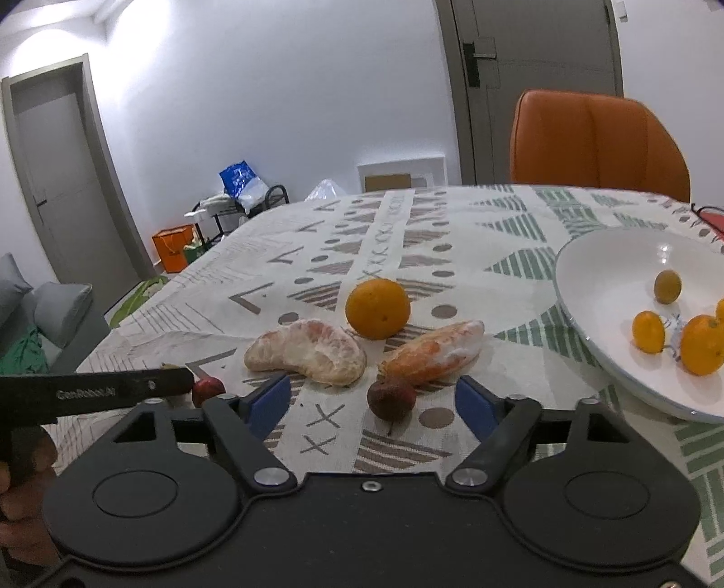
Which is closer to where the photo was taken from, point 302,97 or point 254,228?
Point 254,228 is nearer.
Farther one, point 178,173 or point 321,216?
Point 178,173, by depth.
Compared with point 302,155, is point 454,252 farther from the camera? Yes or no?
No.
